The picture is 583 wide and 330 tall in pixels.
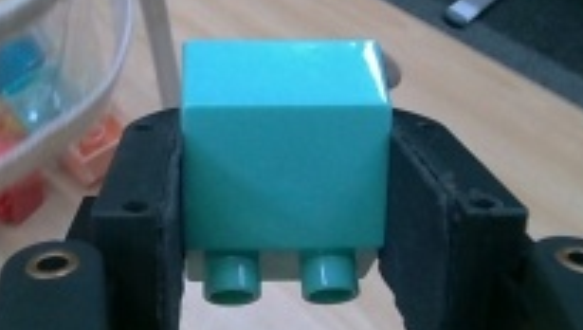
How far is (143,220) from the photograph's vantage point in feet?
0.226

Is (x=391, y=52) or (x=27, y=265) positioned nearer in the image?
(x=27, y=265)

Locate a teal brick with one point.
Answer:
[282,160]

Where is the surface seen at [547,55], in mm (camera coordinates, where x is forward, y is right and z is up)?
(1734, 687, 300)

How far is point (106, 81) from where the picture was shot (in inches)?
6.01

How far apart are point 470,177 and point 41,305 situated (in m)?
0.052

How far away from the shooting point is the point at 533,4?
190.0cm

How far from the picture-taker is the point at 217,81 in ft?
0.300

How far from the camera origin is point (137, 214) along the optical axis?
0.069m

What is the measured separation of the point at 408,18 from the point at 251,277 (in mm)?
427

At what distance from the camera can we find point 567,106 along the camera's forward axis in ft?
1.497

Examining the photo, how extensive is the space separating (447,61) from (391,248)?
0.391m

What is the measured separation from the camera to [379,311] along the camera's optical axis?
308mm

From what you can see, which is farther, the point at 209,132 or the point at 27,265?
the point at 209,132

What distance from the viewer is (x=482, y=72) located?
1.513ft

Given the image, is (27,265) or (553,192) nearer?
(27,265)

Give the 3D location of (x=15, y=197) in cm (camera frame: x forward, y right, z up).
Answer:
(27.9, -12.9, -1.6)

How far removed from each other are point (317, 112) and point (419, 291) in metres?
0.028
